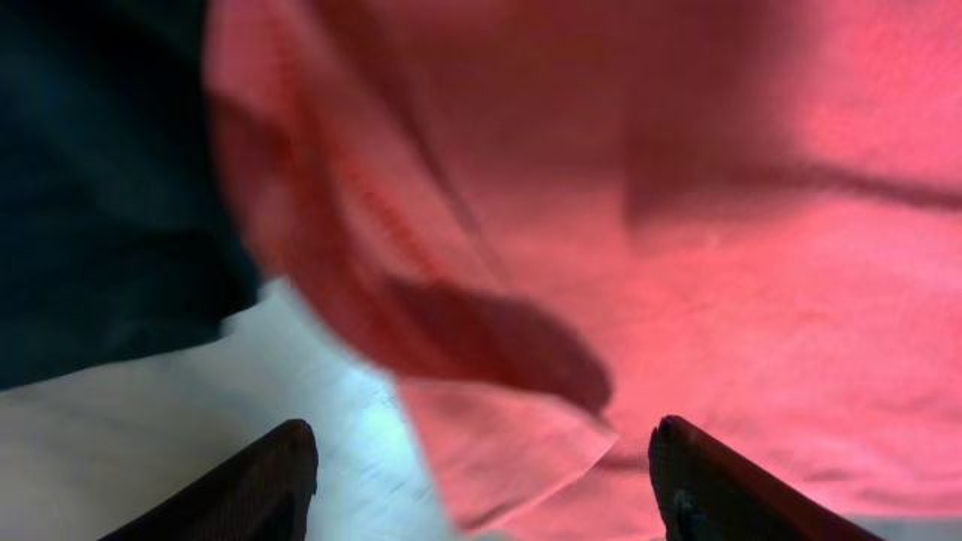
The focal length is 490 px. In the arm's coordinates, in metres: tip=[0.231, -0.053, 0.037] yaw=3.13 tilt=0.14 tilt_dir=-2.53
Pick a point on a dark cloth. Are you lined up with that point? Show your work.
Dark cloth: at (128, 272)
Spot straight below the gripper: (461, 330)
Gap right in the image: about -0.083 m
Gap up in the image: about 0.020 m
Image right, in the arm's axes = (cos(yaw), sin(yaw)) = (cos(3.13), sin(3.13)) = (-1.000, 0.012)
Image up, in the arm's axes = (-sin(yaw), cos(yaw)) = (-0.012, -1.000)
Move = gap right * image right + gap up * image up = -0.083 * (-1.000, 0.012) + 0.020 * (-0.012, -1.000) = (0.083, -0.021) m
Target = tip + move = (0.231, -0.053) + (0.083, -0.021) = (0.314, -0.074) m
Distance to move = sqrt(0.083^2 + (-0.021)^2) = 0.086 m
Lined up (within 0.02 m)? 0.086 >= 0.02, so no
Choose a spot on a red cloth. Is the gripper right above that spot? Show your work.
Red cloth: at (598, 202)
Spot straight below the gripper: (461, 330)
Gap right in the image: about 0.037 m
Gap up in the image: about 0.035 m
Image right, in the arm's axes = (cos(yaw), sin(yaw)) = (cos(3.13), sin(3.13)) = (-1.000, 0.012)
Image up, in the arm's axes = (-sin(yaw), cos(yaw)) = (-0.012, -1.000)
Move = gap right * image right + gap up * image up = 0.037 * (-1.000, 0.012) + 0.035 * (-0.012, -1.000) = (-0.037, -0.035) m
Target = tip + move = (0.231, -0.053) + (-0.037, -0.035) = (0.194, -0.088) m
Distance to move = sqrt((-0.037)^2 + (-0.035)^2) = 0.051 m
Lined up (within 0.02 m)? 0.051 >= 0.02, so no
